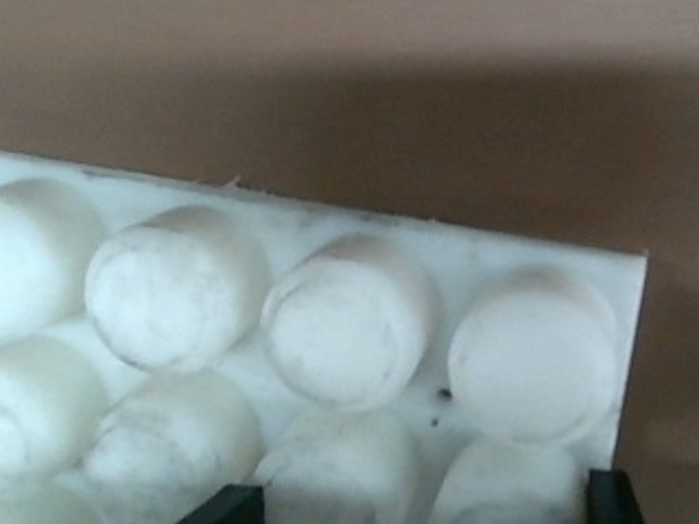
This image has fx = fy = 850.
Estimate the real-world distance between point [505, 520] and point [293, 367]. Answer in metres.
Around 0.043 m
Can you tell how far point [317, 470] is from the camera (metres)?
Around 0.148 m
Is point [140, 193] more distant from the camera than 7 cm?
Yep
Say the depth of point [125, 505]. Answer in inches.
Around 6.3 in
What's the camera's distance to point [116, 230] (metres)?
Around 0.164 m
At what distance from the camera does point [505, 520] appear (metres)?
Around 0.139 m
